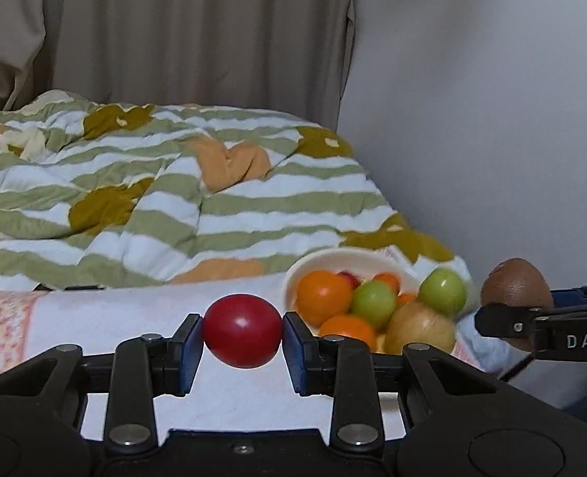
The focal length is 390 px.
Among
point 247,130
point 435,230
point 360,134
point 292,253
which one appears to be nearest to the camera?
point 292,253

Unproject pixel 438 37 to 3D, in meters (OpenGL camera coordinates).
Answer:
(0.423, 0.554, -0.925)

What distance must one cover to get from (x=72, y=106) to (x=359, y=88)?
3.266 feet

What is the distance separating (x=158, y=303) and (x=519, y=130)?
32.38 inches

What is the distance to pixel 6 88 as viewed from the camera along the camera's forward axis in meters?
1.003

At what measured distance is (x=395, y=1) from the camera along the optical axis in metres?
1.048

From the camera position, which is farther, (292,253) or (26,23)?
(26,23)

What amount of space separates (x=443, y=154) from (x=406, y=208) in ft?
0.750

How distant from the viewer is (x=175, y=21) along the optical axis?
46.04 inches

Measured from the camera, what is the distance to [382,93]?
1.210 meters

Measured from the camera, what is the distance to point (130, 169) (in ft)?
2.866

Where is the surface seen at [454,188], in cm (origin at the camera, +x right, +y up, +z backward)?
(43.7, 13.2, -97.8)

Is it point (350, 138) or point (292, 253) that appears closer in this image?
point (292, 253)

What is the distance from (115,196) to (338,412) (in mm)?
803

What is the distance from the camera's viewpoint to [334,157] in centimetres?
113.6

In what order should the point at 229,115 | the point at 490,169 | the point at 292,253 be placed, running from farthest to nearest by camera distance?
1. the point at 229,115
2. the point at 490,169
3. the point at 292,253

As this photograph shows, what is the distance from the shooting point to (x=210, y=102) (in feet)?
4.671

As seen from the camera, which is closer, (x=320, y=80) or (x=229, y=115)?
(x=229, y=115)

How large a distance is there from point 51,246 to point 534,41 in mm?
1111

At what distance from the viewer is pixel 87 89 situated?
1208mm

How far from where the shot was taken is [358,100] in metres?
1.347

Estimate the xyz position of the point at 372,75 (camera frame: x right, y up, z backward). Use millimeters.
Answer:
(283, 558, -1241)

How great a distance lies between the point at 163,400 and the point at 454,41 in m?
1.037
